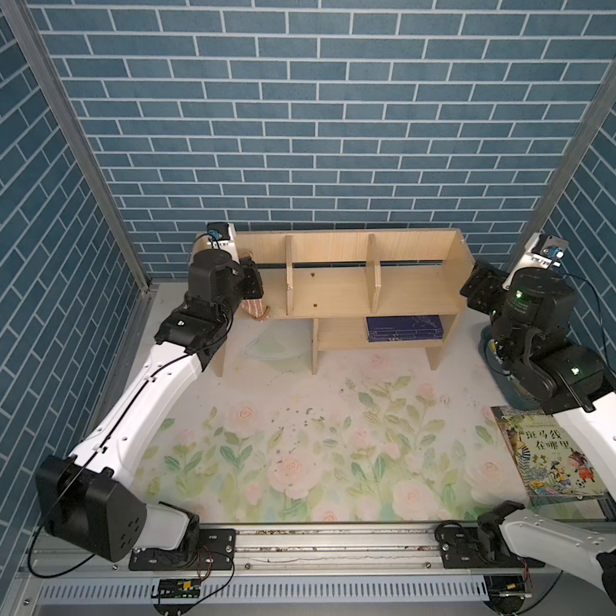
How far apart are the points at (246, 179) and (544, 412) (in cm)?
84.7
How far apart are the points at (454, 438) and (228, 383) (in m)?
0.580
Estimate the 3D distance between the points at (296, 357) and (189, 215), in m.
0.503
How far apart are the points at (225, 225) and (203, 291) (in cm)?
14.8
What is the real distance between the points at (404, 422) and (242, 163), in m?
0.765
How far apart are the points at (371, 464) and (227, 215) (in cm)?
76.3
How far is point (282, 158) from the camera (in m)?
0.944
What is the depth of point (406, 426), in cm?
92.1
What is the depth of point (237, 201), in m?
1.046
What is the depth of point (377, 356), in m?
1.051
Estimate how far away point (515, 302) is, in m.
0.465
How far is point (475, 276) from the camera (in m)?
0.585
